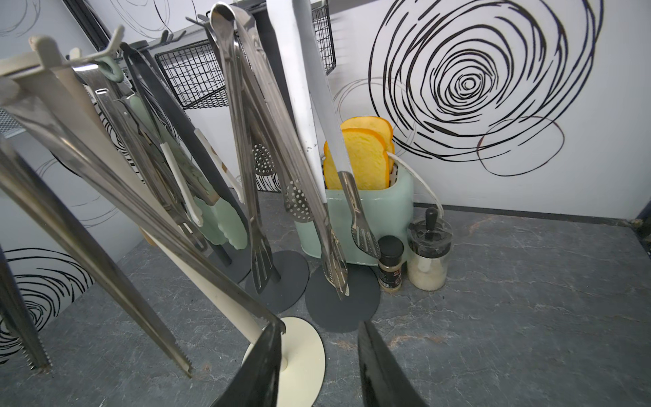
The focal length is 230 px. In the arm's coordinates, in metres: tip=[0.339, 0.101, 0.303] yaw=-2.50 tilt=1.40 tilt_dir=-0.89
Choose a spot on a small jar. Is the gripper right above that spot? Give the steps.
Small jar: pixel (430, 232)
Going straight down, the gripper lands: below the picture
Gap right in the picture ≈ 0.131 m
Gap up in the picture ≈ 0.203 m
Picture right, in the arm's axes = (cos(yaw), sin(yaw)) = (cos(-2.50), sin(-2.50)) = (-0.801, -0.598)
Picture up, in the arm's axes = (-sin(yaw), cos(yaw)) = (0.598, -0.801)
Move = gap right × picture right + gap up × picture up = 0.131 × (-0.801, -0.598) + 0.203 × (0.598, -0.801) = (0.016, -0.241) m
New position = tip + move = (0.339, 0.101) + (0.016, -0.241) = (0.355, -0.140) m
Length of the move = √(0.016² + (-0.241)²) = 0.242 m
Lined up (within 0.02 m)? 0.242 ≥ 0.02, so no
